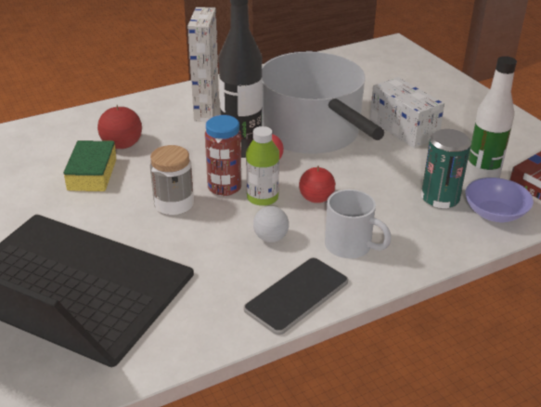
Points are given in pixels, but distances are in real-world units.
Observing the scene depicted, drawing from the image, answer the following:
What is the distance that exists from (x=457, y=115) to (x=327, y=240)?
51.3 cm

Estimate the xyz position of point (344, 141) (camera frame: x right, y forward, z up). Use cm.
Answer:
(14.0, 138.5, 11.6)

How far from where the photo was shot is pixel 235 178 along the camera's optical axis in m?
1.244

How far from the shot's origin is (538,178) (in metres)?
1.250

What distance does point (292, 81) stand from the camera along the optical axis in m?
1.492

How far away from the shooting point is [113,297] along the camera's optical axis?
1.044 metres

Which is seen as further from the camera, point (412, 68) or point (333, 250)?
point (412, 68)

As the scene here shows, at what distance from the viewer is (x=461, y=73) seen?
1.645m

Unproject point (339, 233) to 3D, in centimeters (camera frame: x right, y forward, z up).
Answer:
(10.4, 111.3, -4.6)

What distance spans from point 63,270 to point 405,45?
1.037 metres

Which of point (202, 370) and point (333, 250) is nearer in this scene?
point (202, 370)

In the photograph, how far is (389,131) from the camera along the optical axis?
4.713ft

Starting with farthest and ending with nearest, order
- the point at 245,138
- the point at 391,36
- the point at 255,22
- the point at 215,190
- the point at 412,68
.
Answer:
1. the point at 255,22
2. the point at 391,36
3. the point at 412,68
4. the point at 245,138
5. the point at 215,190

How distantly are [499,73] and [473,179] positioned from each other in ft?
0.653

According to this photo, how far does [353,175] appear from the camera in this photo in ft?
4.327

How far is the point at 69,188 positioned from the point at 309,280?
46.6 cm

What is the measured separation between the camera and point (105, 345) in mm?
972
